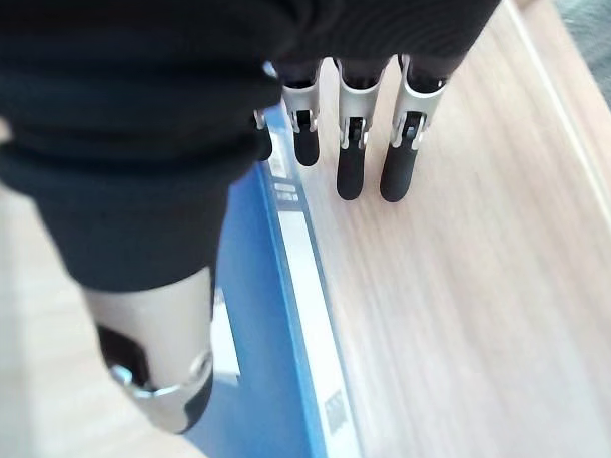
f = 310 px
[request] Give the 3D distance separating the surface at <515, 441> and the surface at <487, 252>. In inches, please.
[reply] approx. 3.5 inches
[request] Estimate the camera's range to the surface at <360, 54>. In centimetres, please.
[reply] approx. 7.1 centimetres
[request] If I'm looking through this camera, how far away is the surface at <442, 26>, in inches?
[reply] approx. 2.7 inches
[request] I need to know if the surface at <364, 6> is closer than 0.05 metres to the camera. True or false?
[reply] false
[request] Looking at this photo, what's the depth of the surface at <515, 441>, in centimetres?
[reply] approx. 14.6 centimetres
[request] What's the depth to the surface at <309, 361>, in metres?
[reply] approx. 0.139 metres
